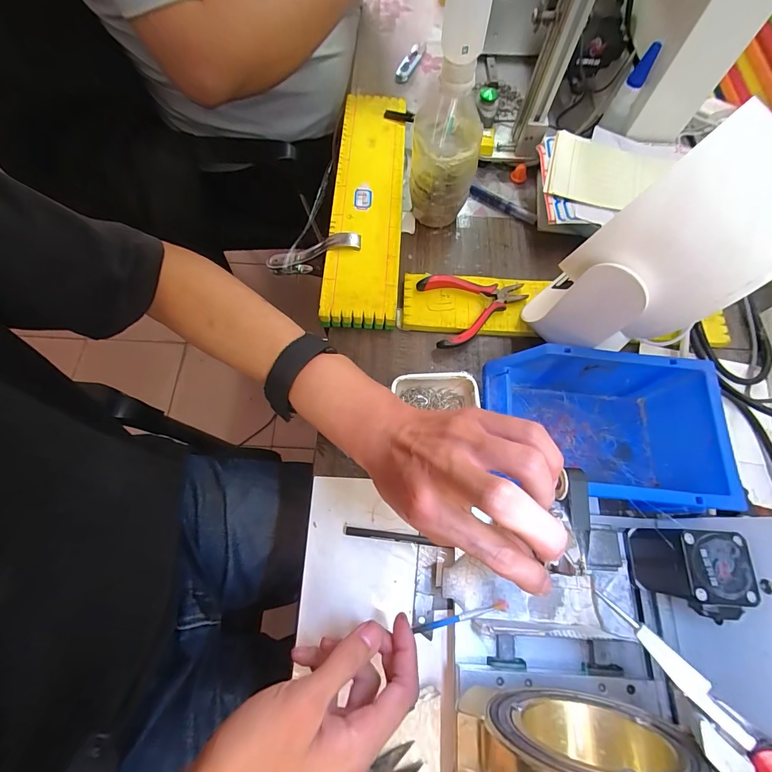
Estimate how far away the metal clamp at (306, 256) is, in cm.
43.2
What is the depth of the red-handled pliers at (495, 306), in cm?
39.9
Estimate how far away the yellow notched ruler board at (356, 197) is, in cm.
45.4
